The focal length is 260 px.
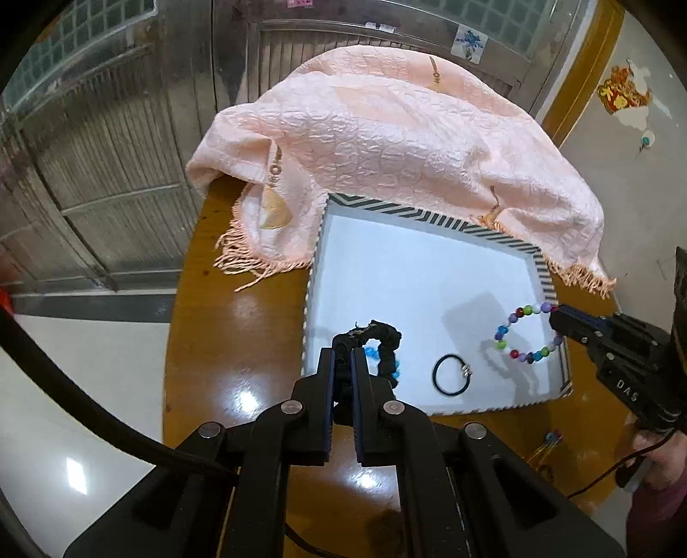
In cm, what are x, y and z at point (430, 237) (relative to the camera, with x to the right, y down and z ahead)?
(11.3, -6.7, 32.8)

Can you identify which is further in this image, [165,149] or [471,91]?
[165,149]

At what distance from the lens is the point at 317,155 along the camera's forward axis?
0.938 ft

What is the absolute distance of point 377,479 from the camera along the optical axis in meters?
0.192

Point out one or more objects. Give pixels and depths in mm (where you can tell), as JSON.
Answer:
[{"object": "multicoloured bead bracelet", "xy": [526, 332]}, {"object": "black scrunchie", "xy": [384, 343], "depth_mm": 150}]

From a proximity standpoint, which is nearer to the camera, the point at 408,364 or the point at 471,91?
the point at 408,364

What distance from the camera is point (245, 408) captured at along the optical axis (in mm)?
207

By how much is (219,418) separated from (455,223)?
0.343m

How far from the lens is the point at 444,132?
296mm

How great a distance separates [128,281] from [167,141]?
83.4 centimetres

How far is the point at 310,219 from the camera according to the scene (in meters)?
0.301

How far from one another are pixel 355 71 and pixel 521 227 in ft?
1.336

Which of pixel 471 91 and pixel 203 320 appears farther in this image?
pixel 471 91

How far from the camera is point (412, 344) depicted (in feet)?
0.842

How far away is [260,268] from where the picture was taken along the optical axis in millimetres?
275

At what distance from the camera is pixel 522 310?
0.196 metres

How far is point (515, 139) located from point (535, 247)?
0.645ft

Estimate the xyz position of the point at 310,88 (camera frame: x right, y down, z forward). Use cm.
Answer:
(-4.7, -27.6, 28.6)
